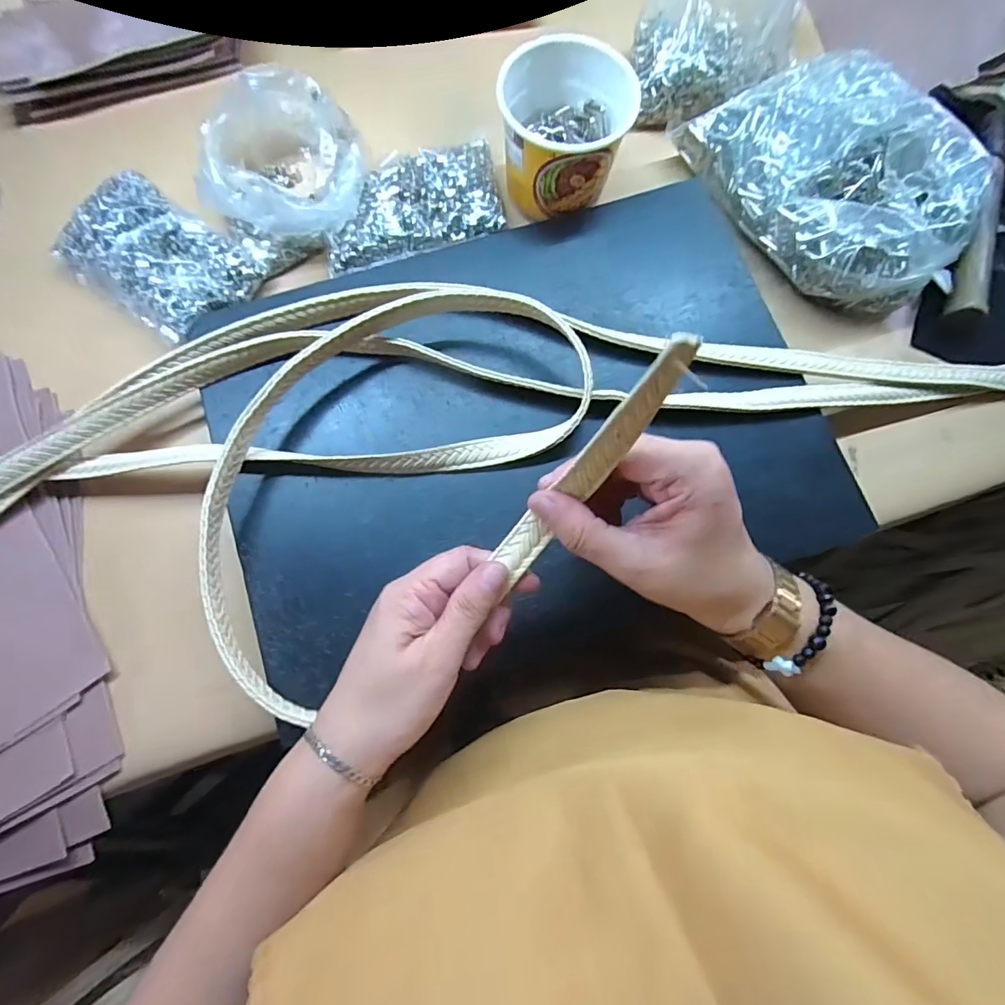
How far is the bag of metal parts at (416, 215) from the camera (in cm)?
37.6
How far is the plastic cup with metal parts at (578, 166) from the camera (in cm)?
35.5
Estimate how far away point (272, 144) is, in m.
0.34
